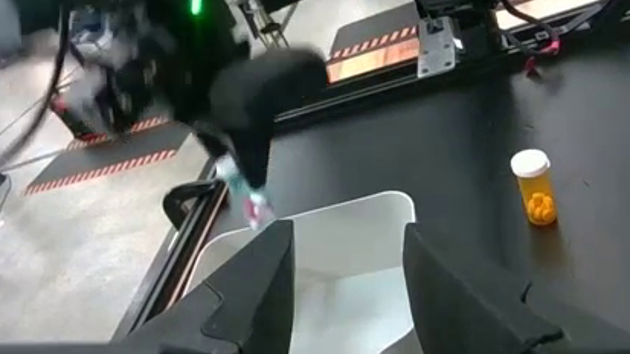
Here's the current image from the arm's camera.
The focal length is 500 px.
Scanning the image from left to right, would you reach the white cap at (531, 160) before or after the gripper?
after
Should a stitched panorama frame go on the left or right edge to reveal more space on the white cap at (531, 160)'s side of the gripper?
right
